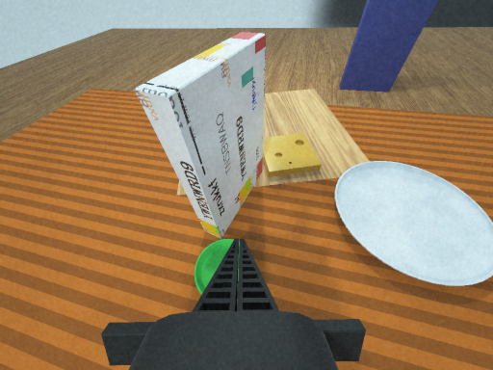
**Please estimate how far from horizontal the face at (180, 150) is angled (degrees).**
90 degrees.

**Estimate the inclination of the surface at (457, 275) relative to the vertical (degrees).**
68 degrees.

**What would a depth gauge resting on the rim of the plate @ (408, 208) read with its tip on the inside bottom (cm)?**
1.0 cm.

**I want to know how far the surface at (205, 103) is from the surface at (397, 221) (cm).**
25.5 cm.

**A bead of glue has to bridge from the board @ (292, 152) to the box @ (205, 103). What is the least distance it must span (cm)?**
0.8 cm.

